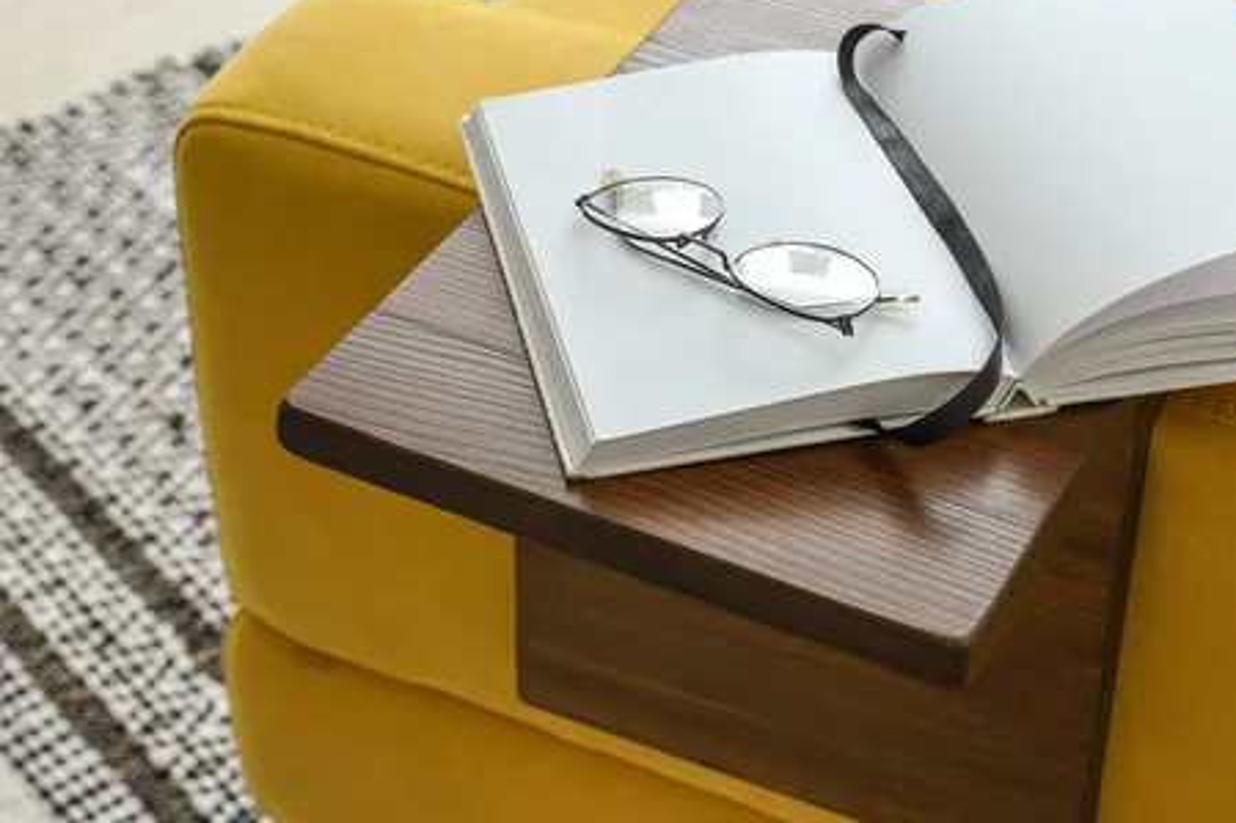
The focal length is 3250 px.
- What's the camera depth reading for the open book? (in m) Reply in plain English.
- The photo places the open book at a depth of 1.28 m.
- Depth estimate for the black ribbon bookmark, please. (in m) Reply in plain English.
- The camera's distance to the black ribbon bookmark comes out to 1.27 m.
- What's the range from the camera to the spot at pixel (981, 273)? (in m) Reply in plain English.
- The camera is separated from the spot at pixel (981, 273) by 1.24 m.
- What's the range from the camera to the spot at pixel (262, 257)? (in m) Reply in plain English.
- From where the picture was taken, the spot at pixel (262, 257) is about 1.43 m away.
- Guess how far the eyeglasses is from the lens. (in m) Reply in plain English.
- The distance from the camera to the eyeglasses is 1.23 m.
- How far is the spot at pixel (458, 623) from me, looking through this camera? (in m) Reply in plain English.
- Measured from the camera, the spot at pixel (458, 623) is 1.51 m away.
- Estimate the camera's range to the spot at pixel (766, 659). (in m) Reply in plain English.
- The estimated depth of the spot at pixel (766, 659) from the camera is 1.38 m.
